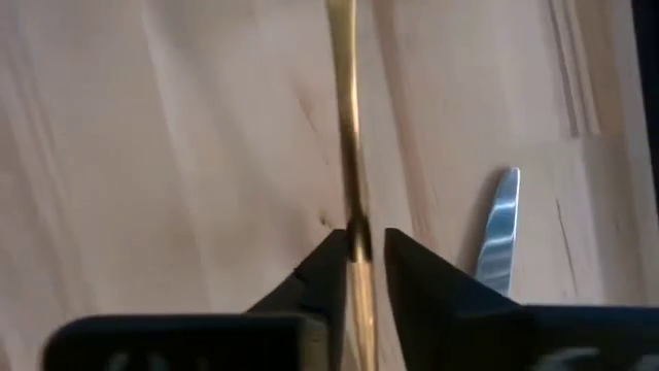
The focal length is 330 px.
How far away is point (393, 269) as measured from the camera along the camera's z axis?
0.091 metres

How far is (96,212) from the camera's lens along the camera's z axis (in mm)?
135

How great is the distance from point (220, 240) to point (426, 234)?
8.3 centimetres

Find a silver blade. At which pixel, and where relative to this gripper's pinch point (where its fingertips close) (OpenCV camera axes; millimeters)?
(498, 232), offset (54, 0, 23)

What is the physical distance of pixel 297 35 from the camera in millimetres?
127

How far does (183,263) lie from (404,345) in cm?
9.6

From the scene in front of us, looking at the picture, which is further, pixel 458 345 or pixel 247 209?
pixel 247 209

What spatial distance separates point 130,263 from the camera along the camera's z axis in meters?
0.137

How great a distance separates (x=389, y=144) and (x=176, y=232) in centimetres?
9.3

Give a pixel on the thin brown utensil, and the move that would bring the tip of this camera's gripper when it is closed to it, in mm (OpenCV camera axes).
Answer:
[350,155], offset (-5, -30, 20)

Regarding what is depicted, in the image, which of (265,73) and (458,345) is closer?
(458,345)

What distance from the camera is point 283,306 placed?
0.059 meters

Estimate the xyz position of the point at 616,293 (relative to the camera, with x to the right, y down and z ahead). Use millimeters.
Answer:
(113, 43, 134)

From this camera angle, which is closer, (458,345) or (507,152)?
(458,345)

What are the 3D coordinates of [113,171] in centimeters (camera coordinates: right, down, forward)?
(-9.0, -0.6, 13.4)

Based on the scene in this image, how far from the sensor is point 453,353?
0.188ft

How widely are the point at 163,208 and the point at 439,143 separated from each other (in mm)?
113

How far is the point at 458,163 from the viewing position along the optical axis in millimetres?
130

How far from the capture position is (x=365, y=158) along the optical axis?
13.1 cm
